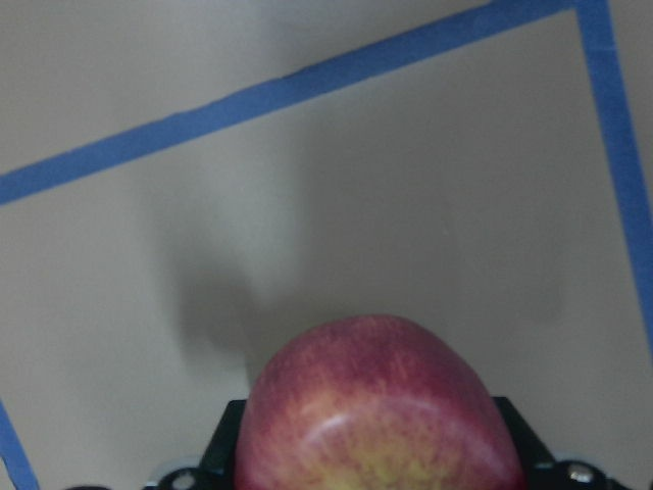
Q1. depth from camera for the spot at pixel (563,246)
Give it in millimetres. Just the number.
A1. 179

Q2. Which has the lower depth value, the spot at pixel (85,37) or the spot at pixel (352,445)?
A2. spot at pixel (352,445)

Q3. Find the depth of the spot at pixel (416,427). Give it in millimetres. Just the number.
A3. 126

